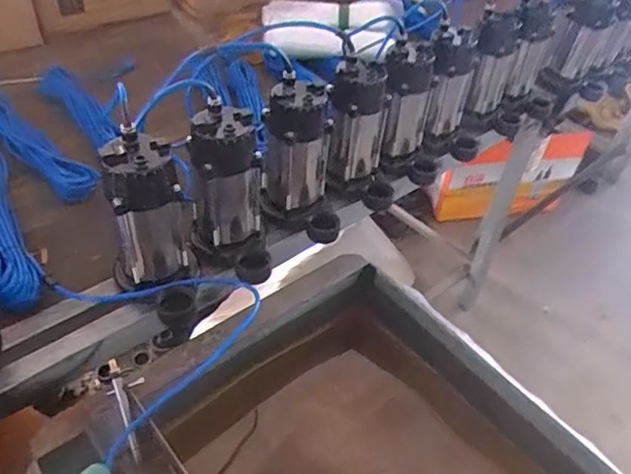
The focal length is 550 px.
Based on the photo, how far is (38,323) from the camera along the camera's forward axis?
75.1 cm

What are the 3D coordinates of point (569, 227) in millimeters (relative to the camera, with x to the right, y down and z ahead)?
(938, -35, 2021)

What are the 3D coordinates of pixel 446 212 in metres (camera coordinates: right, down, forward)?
(0.492, -0.092, 2.054)

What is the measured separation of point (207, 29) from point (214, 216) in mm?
832

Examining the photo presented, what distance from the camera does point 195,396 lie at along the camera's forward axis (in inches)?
30.77

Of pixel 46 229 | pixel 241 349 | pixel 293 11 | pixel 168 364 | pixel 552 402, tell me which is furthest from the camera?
pixel 552 402

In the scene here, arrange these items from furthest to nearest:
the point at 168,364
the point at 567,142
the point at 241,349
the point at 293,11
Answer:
the point at 567,142, the point at 293,11, the point at 241,349, the point at 168,364

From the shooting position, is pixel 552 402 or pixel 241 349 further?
pixel 552 402

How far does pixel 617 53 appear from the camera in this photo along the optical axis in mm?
1404

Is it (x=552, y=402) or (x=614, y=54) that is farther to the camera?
(x=552, y=402)

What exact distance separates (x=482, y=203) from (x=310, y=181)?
1295 millimetres

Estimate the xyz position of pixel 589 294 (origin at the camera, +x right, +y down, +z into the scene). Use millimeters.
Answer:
(921, 194, 1837)

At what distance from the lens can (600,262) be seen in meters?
1.94

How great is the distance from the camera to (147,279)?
80.4cm

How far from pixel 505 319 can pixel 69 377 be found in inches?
53.50

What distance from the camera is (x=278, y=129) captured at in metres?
0.81

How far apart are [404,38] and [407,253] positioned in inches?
49.24

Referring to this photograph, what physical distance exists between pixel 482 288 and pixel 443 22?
3.166 ft

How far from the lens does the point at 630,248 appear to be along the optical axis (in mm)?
1993

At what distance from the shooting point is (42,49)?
1.39 meters

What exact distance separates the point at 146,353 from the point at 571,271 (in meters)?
1.59

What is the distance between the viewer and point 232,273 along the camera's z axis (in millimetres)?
835

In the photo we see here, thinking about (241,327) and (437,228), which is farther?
(437,228)
